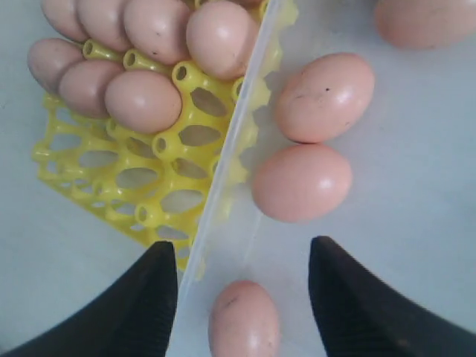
The distance from the fingertips to the tray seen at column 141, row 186 is 17.6 cm.
The gripper's remaining advance to be level with the loose eggs is 7.5 cm.
The loose eggs are positioned to the gripper's right.
